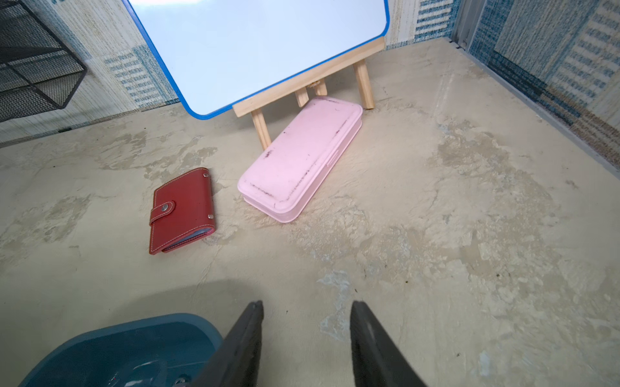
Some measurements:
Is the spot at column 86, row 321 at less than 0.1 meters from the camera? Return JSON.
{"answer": false}
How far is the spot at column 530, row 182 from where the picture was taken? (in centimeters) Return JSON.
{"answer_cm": 24.3}
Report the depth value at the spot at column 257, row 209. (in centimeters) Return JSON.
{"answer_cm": 28.7}
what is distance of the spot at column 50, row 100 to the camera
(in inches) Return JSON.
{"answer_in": 15.1}
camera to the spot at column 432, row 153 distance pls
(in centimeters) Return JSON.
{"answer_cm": 28.9}
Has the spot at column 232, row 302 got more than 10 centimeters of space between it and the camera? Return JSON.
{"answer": true}
